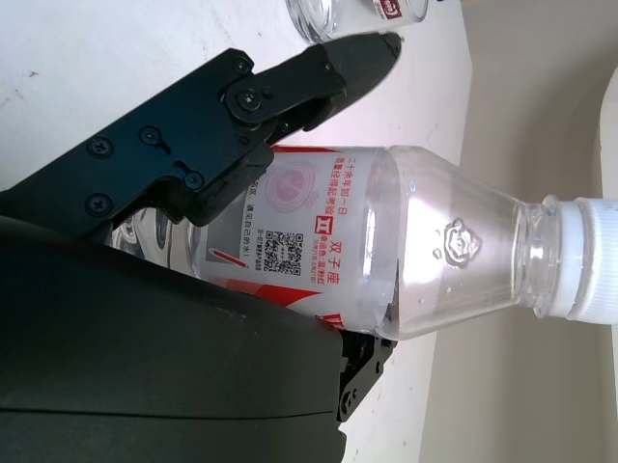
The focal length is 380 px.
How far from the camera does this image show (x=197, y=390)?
61 millimetres

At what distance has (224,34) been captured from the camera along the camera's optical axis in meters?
0.20

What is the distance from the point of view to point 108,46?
0.15m

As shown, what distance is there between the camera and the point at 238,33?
21.1 cm

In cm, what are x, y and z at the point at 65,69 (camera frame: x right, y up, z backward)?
(-9.3, 6.0, -13.9)

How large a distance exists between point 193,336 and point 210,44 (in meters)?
0.18

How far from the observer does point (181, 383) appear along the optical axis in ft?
0.19

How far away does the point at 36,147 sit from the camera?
0.13 m

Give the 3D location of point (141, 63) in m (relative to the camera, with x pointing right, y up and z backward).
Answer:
(-0.077, 0.074, -0.164)

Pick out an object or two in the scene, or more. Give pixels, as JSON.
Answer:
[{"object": "label", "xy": [300, 193]}]

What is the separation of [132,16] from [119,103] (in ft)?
0.12

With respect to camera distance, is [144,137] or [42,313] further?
[144,137]

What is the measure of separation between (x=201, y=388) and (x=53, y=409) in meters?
0.02

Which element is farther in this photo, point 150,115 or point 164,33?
point 164,33

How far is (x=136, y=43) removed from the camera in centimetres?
16.2

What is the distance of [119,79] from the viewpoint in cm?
15.7
